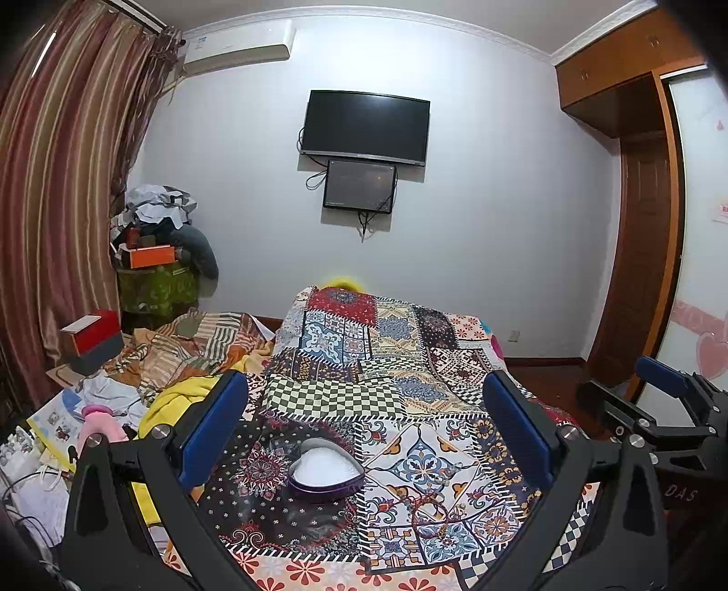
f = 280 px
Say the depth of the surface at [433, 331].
Approximately 945mm.
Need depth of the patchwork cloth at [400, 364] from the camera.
Approximately 732mm.
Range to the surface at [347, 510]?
Approximately 270mm.
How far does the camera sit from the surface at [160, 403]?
Approximately 420mm.
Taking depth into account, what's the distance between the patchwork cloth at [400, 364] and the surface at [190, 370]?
Approximately 651mm.
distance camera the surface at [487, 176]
Approximately 1546mm.
